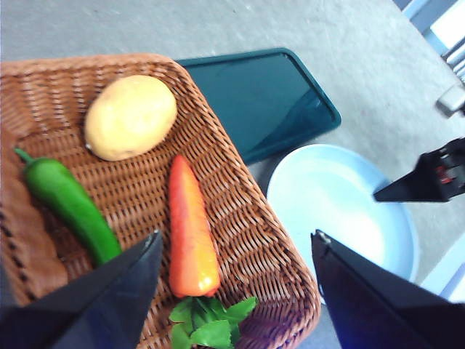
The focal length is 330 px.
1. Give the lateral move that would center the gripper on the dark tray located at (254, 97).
0.023 m to the right
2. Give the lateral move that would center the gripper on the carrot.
0.039 m to the left
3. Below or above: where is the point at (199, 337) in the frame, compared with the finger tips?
below
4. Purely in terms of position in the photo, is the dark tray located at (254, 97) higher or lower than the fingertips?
higher
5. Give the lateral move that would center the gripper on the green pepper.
0.127 m to the left
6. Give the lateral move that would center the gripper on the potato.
0.090 m to the left
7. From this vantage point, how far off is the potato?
~0.278 m
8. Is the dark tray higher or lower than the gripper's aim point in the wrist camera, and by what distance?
0.011 m up
